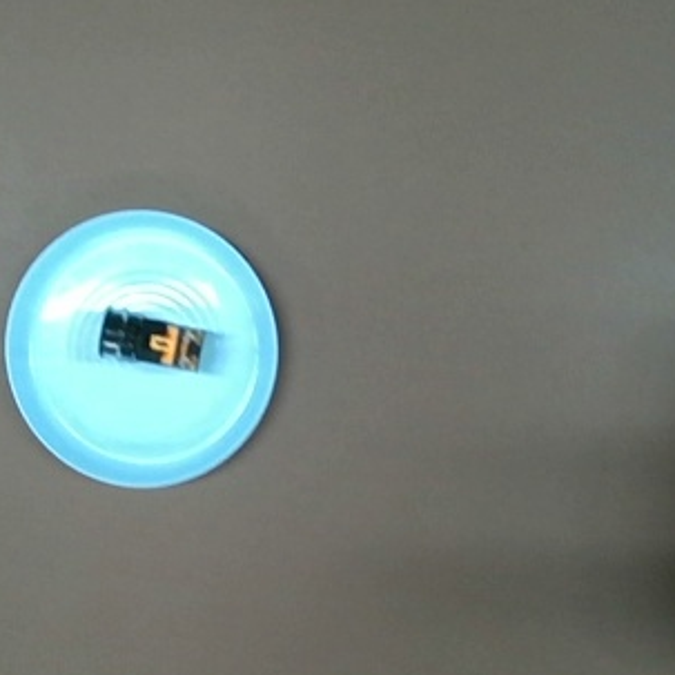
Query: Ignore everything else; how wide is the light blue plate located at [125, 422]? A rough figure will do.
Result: 185 millimeters
